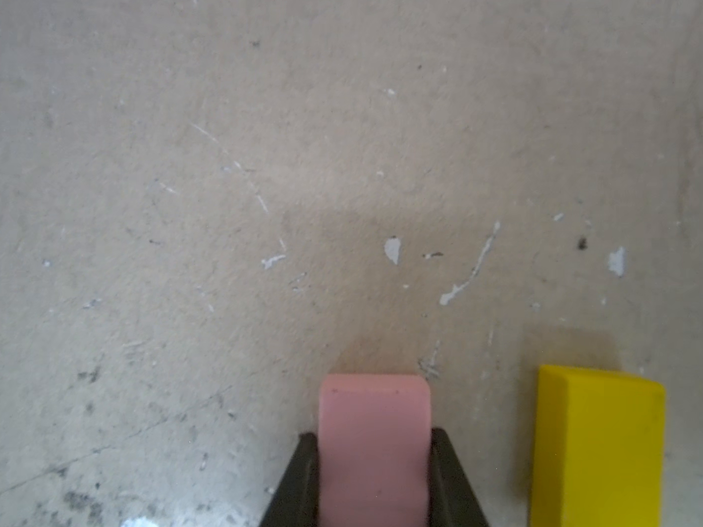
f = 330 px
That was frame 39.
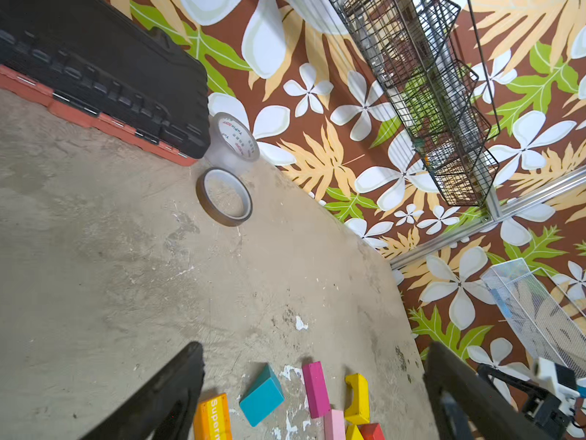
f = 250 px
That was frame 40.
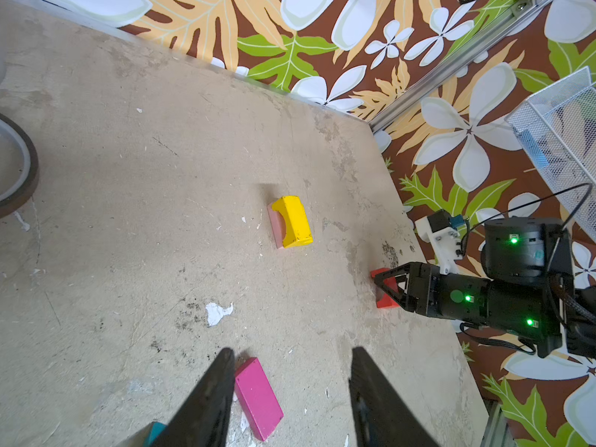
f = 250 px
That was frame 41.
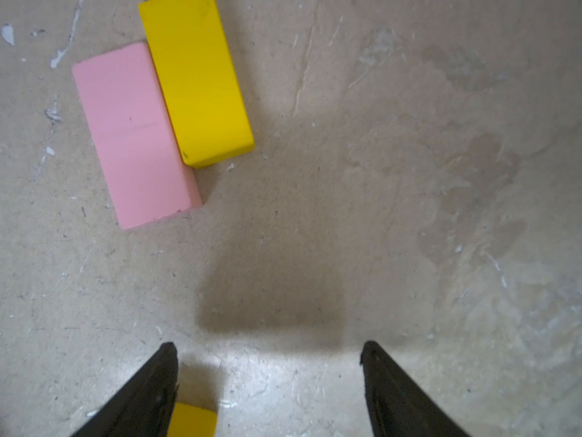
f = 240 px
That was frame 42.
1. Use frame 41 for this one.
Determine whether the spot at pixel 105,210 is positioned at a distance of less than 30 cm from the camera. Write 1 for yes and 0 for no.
1
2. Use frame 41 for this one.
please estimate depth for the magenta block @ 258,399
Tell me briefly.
Looks like 24.0 cm.
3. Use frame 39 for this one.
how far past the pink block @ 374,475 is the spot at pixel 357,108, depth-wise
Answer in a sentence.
It's 2.0 cm farther away.
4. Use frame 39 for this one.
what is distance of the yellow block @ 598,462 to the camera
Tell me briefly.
Approximately 8.7 cm.
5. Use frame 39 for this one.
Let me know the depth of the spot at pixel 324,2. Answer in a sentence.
The spot at pixel 324,2 sits about 10.8 cm away.
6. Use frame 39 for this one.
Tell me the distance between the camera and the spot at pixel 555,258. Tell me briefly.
Looks like 10.3 cm.
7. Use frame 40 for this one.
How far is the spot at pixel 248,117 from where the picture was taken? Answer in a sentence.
The spot at pixel 248,117 sits about 53.8 cm away.
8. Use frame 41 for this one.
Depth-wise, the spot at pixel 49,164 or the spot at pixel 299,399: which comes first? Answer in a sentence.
It looks like the spot at pixel 49,164 is nearer.
